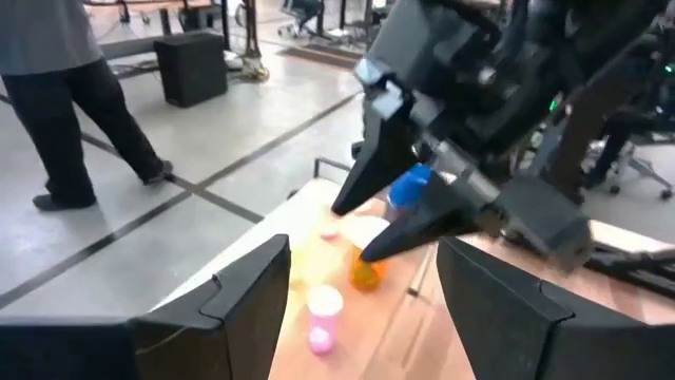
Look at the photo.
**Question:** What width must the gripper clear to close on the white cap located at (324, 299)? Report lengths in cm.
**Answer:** 2.8 cm

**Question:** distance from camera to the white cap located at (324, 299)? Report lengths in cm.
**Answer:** 27.1 cm

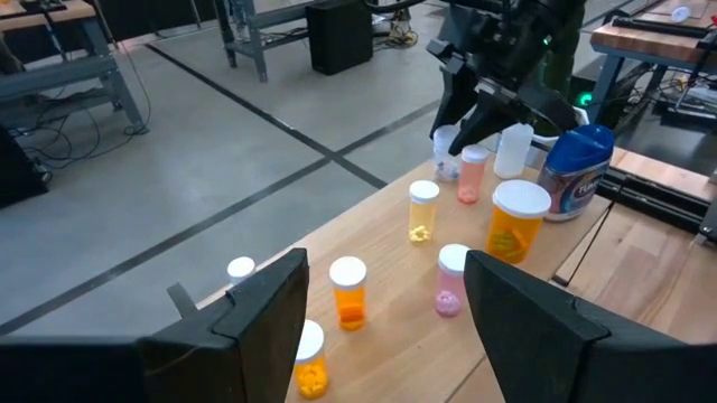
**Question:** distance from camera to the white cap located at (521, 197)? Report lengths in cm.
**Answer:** 30.9 cm

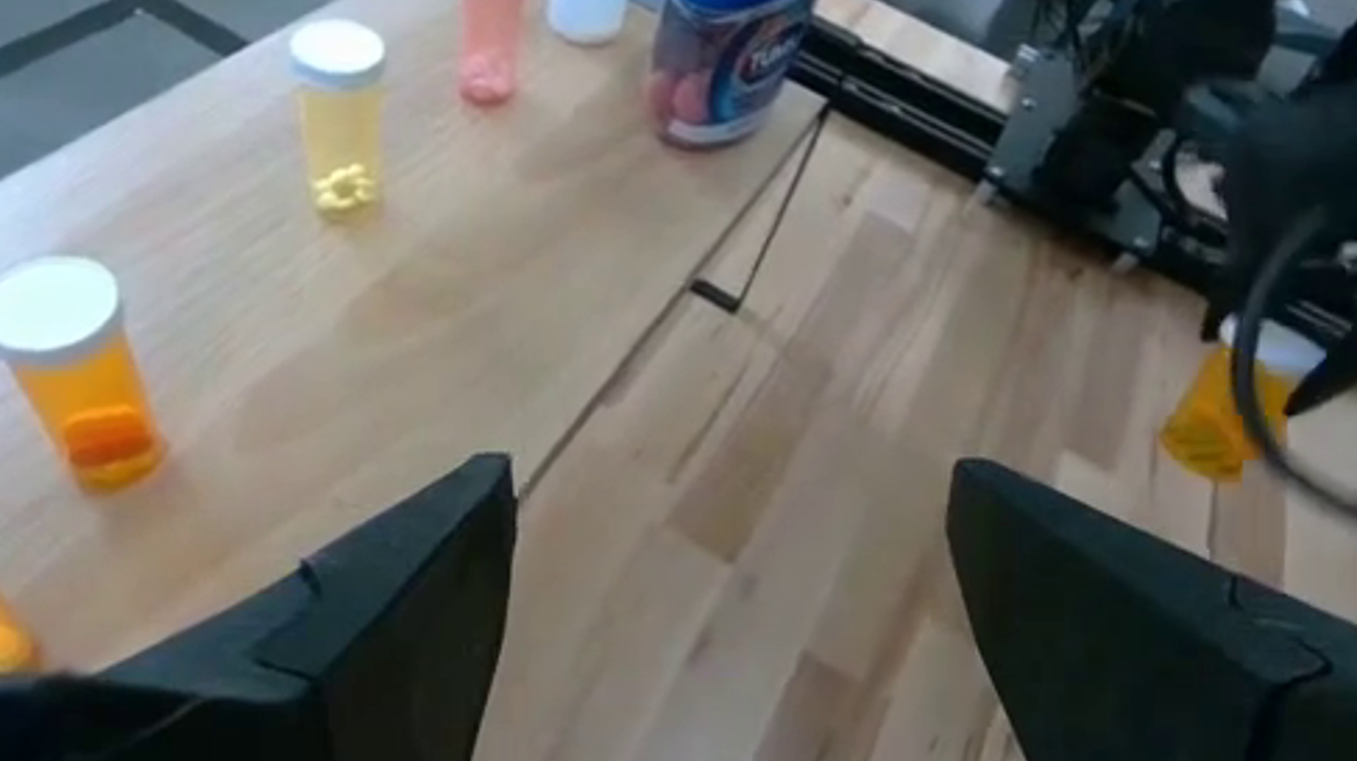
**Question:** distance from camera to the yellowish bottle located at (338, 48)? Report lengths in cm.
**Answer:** 26.8 cm

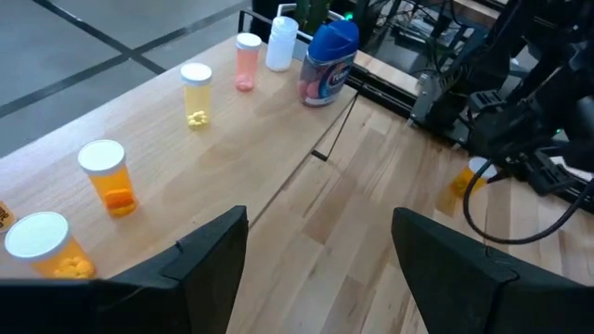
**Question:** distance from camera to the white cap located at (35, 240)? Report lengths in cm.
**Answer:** 15.4 cm

